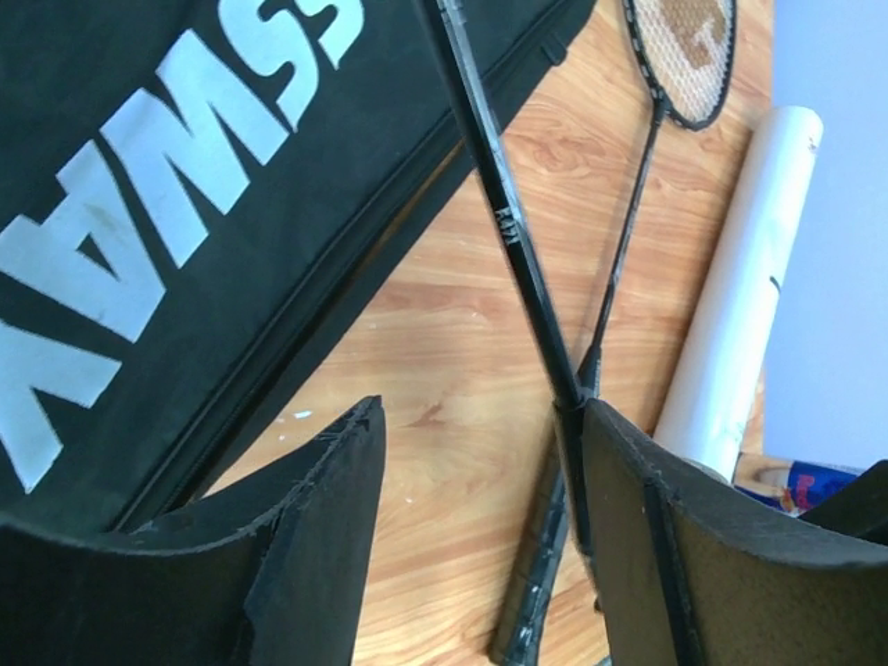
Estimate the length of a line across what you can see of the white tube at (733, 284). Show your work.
True span ~ 6.1 cm
Edge pixels: (707, 278), (778, 296)
Apparent span = sqrt((778 - 707)**2 + (296 - 278)**2) = 73 px
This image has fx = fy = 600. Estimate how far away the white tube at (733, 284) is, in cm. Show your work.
Distance = focal length * true span / apparent span = 600 * 6.1 / 73 = 50.1 cm
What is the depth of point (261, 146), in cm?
23.1
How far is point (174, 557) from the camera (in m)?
0.046
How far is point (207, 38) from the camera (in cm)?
21.6
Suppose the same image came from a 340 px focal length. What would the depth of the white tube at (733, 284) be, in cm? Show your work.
Distance = focal length * true span / apparent span = 340 * 6.1 / 73 = 28.4 cm
